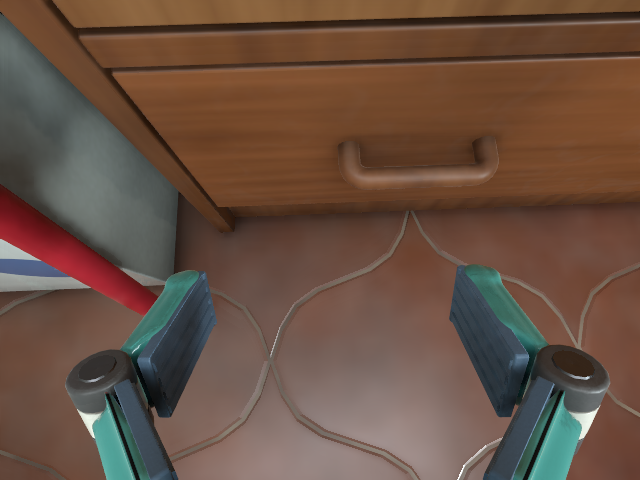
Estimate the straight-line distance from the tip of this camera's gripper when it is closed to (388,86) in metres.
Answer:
0.130

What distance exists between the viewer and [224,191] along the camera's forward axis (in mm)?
335

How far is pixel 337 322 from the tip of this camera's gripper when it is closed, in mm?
311

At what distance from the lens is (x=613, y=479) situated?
1.295 ft

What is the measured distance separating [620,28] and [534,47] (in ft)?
0.118

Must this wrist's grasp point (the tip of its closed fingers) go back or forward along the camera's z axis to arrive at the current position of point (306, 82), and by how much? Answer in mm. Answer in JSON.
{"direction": "forward", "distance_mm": 58}

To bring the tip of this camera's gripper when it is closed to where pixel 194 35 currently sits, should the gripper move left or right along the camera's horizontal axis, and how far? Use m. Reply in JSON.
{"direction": "left", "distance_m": 0.060}

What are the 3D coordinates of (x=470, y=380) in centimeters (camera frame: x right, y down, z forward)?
(17.7, 16.5, 41.9)

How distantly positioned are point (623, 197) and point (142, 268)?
0.581m

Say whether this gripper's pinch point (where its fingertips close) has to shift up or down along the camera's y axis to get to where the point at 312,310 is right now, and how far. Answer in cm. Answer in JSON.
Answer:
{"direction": "down", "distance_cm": 6.5}

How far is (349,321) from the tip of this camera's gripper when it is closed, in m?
0.312

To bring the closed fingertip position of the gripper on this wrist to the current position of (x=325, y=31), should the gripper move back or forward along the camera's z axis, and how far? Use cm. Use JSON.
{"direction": "forward", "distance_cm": 2.6}

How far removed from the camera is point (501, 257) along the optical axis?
1.496ft

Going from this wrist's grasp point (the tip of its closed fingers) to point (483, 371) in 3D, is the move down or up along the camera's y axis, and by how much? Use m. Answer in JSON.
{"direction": "down", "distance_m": 0.019}

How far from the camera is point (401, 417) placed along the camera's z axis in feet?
1.342

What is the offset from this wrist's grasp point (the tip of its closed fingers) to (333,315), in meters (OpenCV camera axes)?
(0.013, 0.071, 0.302)

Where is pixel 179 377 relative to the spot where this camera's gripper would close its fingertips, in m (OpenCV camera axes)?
(-0.048, 0.021, -0.024)

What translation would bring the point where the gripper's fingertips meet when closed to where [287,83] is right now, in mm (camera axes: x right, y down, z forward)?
(-21, -106, 58)

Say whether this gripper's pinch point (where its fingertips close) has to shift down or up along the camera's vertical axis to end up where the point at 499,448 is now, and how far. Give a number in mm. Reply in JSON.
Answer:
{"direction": "down", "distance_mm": 20}
